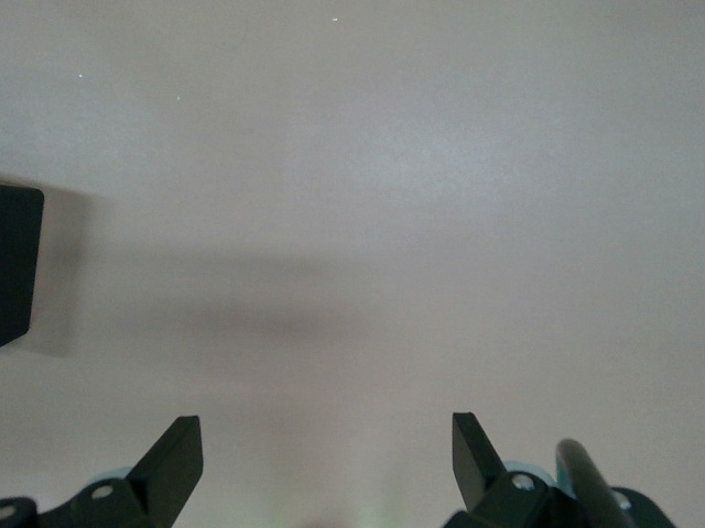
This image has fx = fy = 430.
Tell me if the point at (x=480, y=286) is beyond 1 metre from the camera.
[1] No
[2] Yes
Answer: 1
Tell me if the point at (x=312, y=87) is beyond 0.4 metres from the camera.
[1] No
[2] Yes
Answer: 2
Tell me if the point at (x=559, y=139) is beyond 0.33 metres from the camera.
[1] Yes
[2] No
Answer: 1
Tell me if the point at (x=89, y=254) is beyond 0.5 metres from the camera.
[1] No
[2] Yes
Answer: 2
